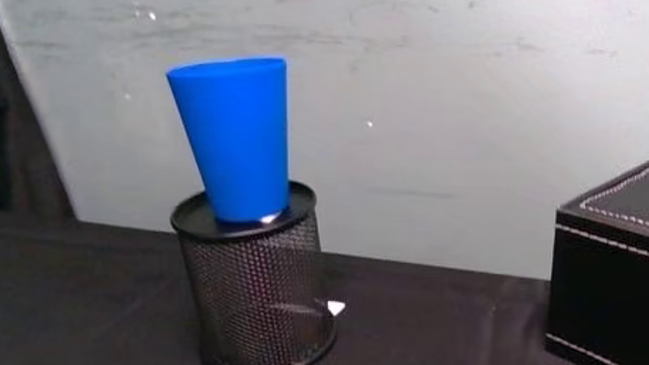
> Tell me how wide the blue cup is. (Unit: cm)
5.0 cm
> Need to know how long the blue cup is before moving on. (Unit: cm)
9.2 cm
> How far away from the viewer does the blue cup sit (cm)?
27.6 cm
